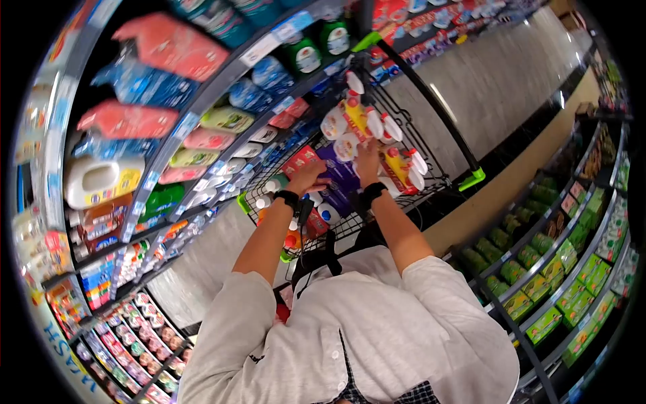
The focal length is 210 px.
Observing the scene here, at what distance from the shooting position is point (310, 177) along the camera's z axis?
1.739 ft

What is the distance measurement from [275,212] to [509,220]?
1.703 metres

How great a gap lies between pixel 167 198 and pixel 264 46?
738mm

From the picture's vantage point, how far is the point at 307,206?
535 mm

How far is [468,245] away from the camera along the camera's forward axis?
1.386 metres

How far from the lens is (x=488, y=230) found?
4.470 feet

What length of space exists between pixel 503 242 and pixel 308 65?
1644 mm

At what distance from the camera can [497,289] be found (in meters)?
0.838

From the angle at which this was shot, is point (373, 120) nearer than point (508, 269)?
Yes

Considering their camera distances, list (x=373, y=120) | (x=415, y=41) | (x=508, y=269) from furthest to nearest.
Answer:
(x=508, y=269) → (x=415, y=41) → (x=373, y=120)

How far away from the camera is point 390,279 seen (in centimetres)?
49.3

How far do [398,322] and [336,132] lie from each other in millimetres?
642

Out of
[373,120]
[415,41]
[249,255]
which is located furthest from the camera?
[415,41]

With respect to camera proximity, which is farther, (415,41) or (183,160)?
(415,41)

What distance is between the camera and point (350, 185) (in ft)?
2.902

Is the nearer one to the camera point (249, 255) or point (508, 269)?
point (249, 255)

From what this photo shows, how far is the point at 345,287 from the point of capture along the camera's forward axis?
35.7 centimetres

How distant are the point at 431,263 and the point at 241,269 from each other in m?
0.357

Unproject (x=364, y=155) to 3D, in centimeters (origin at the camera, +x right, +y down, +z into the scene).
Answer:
(9.5, -11.8, 52.4)

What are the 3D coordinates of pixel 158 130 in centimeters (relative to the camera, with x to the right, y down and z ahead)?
(-38.9, -16.2, 33.4)

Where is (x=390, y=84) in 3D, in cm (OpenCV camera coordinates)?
(47.9, -89.7, 136.1)

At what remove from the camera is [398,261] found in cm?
41.8

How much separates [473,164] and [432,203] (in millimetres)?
1164
